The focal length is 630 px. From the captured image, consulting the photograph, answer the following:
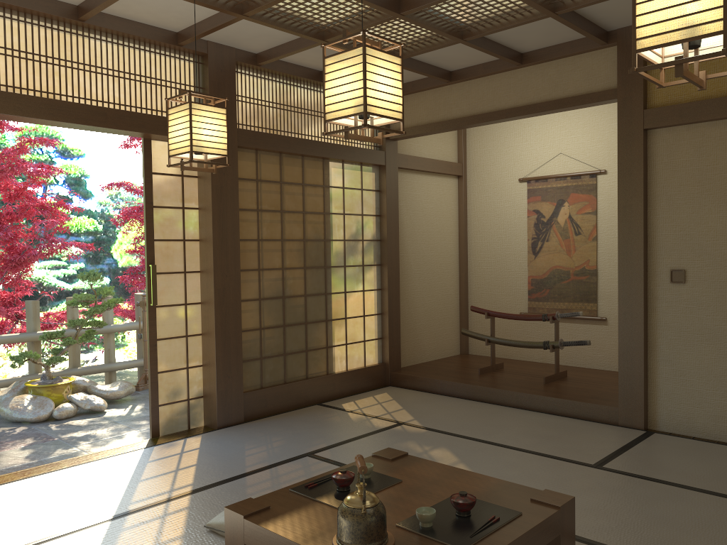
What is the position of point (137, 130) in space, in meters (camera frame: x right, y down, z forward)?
(-1.58, -1.00, 4.40)

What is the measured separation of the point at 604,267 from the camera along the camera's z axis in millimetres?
6282

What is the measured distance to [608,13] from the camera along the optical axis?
4.40 meters

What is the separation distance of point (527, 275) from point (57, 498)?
16.4ft

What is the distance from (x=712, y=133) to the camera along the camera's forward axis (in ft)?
14.3

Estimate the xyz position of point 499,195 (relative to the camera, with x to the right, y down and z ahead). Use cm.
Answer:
(153, -87, 707)

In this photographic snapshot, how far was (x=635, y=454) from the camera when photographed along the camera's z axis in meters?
4.12

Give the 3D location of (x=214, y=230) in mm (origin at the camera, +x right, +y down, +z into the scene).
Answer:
(-1154, -326, 4862)

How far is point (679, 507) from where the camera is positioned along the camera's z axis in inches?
129

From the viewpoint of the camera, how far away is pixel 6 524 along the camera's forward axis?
3201 mm

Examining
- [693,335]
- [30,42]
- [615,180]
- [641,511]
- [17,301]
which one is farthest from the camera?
[17,301]

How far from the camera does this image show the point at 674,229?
4.55 meters

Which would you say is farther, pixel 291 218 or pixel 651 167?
pixel 291 218

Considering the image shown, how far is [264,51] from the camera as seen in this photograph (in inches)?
200

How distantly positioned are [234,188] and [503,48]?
2422 mm

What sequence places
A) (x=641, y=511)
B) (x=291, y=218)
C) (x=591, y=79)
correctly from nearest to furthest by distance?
(x=641, y=511) → (x=591, y=79) → (x=291, y=218)

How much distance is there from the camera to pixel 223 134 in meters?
3.21

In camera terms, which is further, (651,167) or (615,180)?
(615,180)

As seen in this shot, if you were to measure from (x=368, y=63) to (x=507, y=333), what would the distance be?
524cm

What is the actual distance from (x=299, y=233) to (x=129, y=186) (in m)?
3.87

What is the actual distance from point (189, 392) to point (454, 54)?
3.50 m

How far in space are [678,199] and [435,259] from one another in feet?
9.66

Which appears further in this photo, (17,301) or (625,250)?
(17,301)
